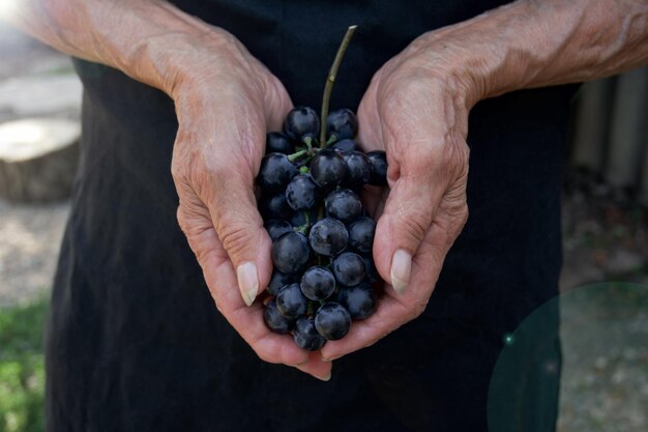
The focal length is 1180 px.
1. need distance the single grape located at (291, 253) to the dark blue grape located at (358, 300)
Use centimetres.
4.2 centimetres
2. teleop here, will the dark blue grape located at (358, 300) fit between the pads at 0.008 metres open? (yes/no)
No
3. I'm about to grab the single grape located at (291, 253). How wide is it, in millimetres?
19 millimetres
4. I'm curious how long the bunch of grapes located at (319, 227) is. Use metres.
0.120 metres
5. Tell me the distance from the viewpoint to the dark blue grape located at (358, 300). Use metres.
0.588 metres
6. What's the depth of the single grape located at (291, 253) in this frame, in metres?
0.579 metres
